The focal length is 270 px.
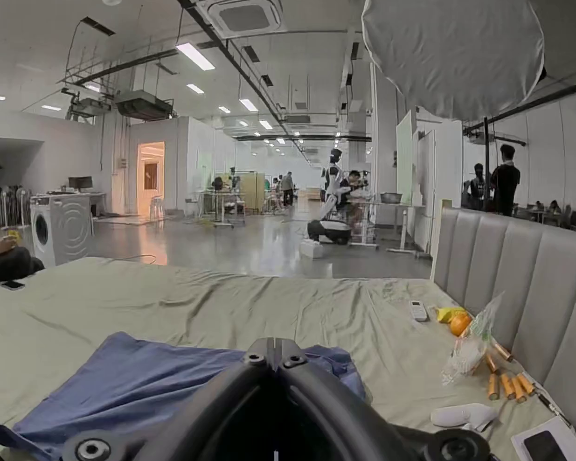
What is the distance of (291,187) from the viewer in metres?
7.153

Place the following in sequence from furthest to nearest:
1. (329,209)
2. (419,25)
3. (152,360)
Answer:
(329,209) → (419,25) → (152,360)

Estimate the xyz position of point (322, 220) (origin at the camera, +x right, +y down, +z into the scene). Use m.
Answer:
(0.596, -0.170, 4.473)

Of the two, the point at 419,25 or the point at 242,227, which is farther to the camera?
the point at 242,227

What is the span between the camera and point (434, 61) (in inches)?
36.86

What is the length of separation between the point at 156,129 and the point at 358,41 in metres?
6.236

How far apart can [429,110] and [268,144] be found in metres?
6.803

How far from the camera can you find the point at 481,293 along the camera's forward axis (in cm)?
72.5

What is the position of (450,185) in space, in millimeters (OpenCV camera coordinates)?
(1875, -510, 2657)

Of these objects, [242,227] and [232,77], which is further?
[232,77]

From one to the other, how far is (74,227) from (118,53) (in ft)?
22.121

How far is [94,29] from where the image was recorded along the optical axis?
4282mm

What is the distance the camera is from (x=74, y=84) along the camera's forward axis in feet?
15.623

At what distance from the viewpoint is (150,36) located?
5230 mm

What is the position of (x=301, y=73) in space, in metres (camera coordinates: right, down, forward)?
(0.460, -4.963, 7.468)

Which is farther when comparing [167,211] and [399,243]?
[167,211]

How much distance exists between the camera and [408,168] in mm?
3931

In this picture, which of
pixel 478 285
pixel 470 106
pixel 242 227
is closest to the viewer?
pixel 478 285

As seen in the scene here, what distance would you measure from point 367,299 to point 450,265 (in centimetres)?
39.2

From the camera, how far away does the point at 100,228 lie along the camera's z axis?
5243 millimetres

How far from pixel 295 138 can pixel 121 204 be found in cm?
561.5

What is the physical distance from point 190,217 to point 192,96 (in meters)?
3.943

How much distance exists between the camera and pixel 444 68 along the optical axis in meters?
0.930
